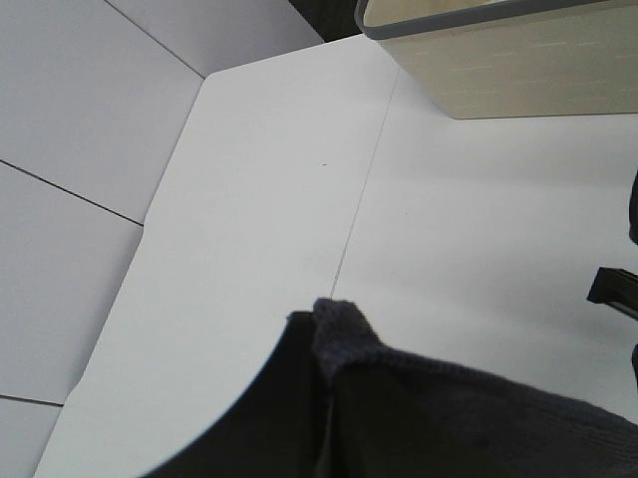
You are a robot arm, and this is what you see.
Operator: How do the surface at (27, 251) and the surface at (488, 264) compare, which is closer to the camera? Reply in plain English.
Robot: For the surface at (27, 251) versus the surface at (488, 264), closer to the camera is the surface at (488, 264).
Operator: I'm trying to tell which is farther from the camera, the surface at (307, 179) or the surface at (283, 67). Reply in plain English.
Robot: Depth comparison of the surface at (307, 179) and the surface at (283, 67): the farther is the surface at (283, 67).
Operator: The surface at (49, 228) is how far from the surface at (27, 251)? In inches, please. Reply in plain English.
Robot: The surface at (27, 251) and the surface at (49, 228) sit about 2.3 inches from each other.
